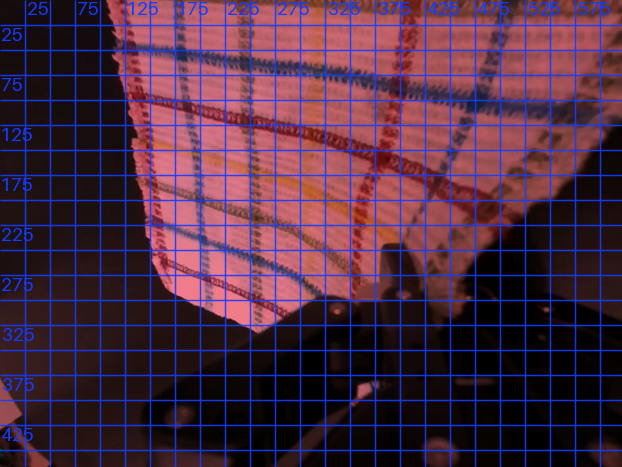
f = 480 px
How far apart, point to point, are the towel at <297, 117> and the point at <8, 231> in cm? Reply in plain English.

Taking depth into account, the towel at <297, 117> and the point at <8, 231> are 38.9 cm apart.

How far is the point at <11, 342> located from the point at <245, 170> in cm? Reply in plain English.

A straight line from the point at <11, 342> to the point at <245, 170> would be 51.4 cm long.

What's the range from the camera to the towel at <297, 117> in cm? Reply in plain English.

The towel at <297, 117> lies at roughly 23.2 cm from the camera.

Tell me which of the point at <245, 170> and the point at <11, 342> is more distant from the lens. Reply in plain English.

In terms of distance to the camera, between the point at <245, 170> and the point at <11, 342> the larger belongs to the point at <11, 342>.

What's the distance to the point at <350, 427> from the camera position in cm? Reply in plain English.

From the lens, the point at <350, 427> is about 8.5 cm away.

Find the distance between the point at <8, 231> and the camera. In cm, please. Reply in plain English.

Measured from the camera, the point at <8, 231> is 48.2 cm away.

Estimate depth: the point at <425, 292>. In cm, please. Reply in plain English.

The point at <425, 292> lies at roughly 14.3 cm from the camera.

